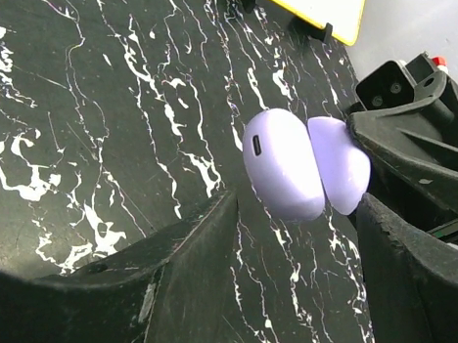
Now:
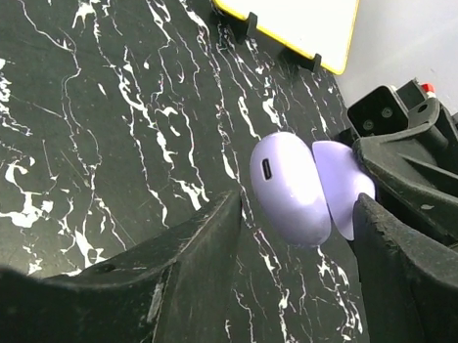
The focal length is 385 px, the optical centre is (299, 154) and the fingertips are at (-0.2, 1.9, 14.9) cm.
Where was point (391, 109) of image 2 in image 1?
[400, 85]
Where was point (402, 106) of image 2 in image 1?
[411, 80]
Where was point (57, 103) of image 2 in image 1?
[61, 73]
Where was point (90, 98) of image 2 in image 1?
[95, 68]
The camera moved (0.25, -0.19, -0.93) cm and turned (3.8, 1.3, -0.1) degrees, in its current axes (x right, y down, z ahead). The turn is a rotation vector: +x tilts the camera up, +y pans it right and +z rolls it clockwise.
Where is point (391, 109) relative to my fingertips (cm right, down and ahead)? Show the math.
Same point in image 1: (400, 85)
Lens distortion: small
With the camera's turn undone = (400, 85) rotated by (-3.8, -1.3, 0.1) degrees = (390, 112)
Disparity in y = 112 - 109 = 3 px, too small to triangulate
Estimated depth: about 29.2 cm
Right of the camera = (x - centre x) * depth / focal length = (391 - 299) * 29.2 / 385 = 7.0 cm
Down from the camera = (y - centre y) * depth / focal length = (109 - 154) * 29.2 / 385 = -3.4 cm
Offset = (right, down, depth) - fingertips = (7.0, -3.4, 29.2) - (-0.2, 1.9, 14.9) = (7.2, -5.3, 14.3) cm
If I closed now, would that point be between the fingertips? no
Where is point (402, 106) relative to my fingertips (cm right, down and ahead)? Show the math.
Same point in image 1: (411, 80)
Lens distortion: small
With the camera's turn undone = (411, 80) rotated by (-3.8, -1.3, 0.1) degrees = (401, 107)
Disparity in x = 401 - 402 = -1 px, too small to triangulate
Estimated depth: about 29.4 cm
Right of the camera = (x - centre x) * depth / focal length = (402 - 299) * 29.4 / 385 = 7.9 cm
Down from the camera = (y - centre y) * depth / focal length = (106 - 154) * 29.4 / 385 = -3.7 cm
Offset = (right, down, depth) - fingertips = (7.9, -3.7, 29.4) - (-0.2, 1.9, 14.9) = (8.1, -5.6, 14.5) cm
If I closed now, would that point be between the fingertips? no
